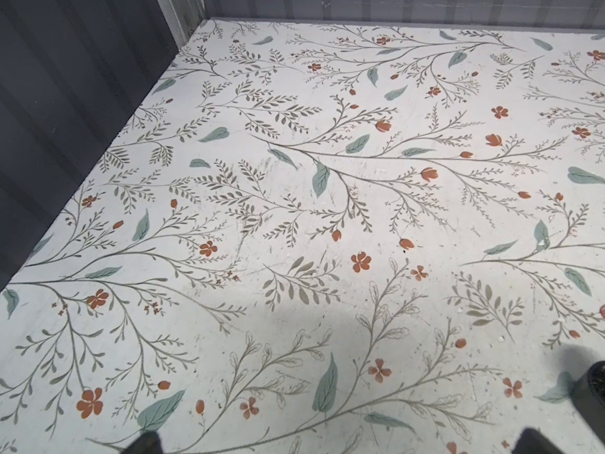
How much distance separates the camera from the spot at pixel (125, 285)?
approximately 299 millimeters
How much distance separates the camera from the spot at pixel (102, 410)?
approximately 245 millimeters
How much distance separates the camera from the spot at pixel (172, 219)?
approximately 331 millimeters
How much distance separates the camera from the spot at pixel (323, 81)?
approximately 413 millimeters
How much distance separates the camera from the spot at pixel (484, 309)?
approximately 237 millimeters
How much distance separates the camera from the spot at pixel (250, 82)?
approximately 431 millimeters
